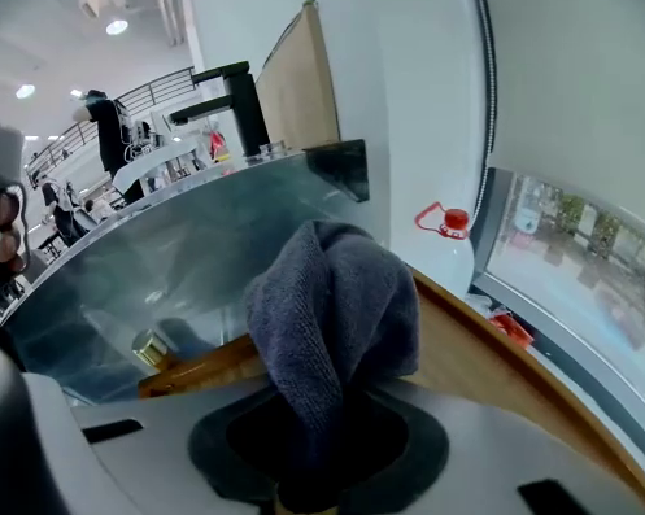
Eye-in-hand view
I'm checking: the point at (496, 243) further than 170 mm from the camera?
yes
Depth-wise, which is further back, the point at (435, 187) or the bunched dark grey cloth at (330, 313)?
I'd go with the point at (435, 187).
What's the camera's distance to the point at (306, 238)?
Close to 10.3 cm.
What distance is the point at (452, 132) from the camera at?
Looks like 22.5 cm.
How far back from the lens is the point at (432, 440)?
Somewhere near 3.8 cm.
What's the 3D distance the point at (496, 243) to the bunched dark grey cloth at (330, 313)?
It's about 56.7 cm.
